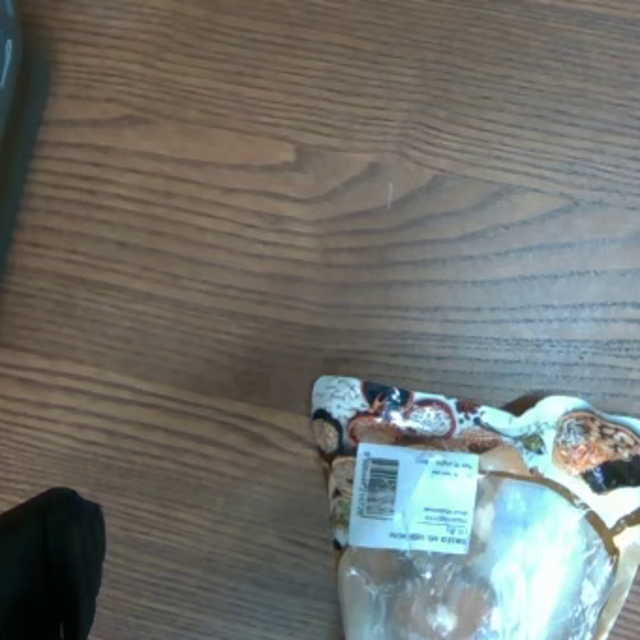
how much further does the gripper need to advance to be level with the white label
11.6 centimeters.

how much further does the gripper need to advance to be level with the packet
11.7 centimeters.

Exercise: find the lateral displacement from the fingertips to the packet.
Close to 4.3 centimeters right.

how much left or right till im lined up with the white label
From here, 1.1 centimeters right.

